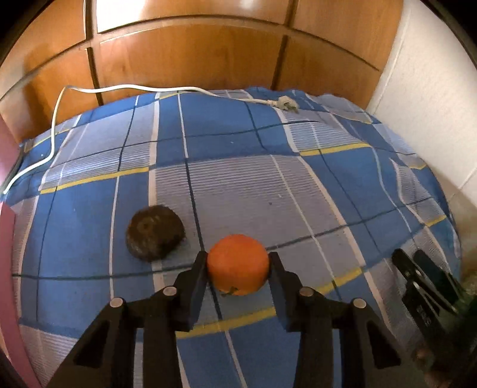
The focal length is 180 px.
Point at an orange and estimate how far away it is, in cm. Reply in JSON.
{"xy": [237, 261], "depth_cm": 9.7}
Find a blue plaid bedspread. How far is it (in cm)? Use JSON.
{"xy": [322, 182], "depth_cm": 19.4}
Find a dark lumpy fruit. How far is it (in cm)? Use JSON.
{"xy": [154, 231], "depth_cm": 11.4}
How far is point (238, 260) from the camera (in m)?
0.097
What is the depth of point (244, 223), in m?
0.152
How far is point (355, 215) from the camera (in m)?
0.173
